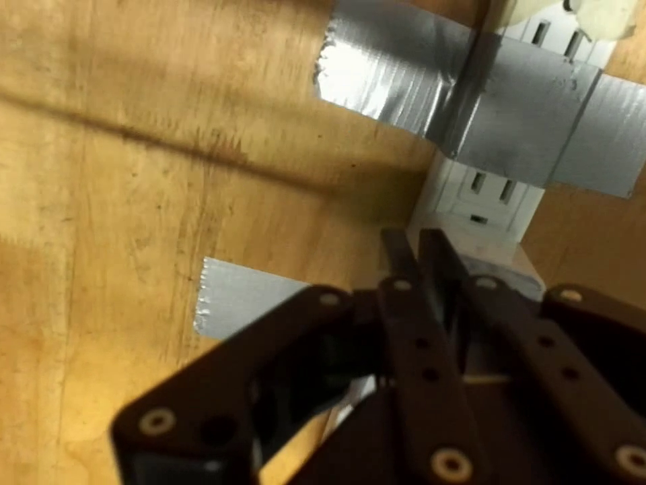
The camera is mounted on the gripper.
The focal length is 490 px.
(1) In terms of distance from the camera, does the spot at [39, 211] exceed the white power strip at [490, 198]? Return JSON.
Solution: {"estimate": true}
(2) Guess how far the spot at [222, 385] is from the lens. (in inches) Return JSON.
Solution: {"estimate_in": 3.6}
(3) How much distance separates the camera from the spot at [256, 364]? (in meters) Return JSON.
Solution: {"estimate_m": 0.097}
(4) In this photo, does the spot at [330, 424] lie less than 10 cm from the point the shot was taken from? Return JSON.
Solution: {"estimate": true}
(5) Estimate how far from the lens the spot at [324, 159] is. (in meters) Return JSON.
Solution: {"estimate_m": 0.227}
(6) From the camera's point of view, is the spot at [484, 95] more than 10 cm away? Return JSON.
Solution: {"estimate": true}
